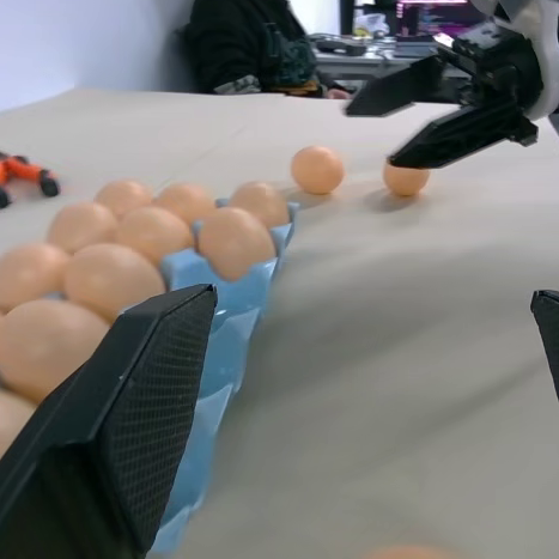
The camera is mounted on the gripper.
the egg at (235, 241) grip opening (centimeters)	3.6
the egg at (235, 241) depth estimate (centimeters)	25.3
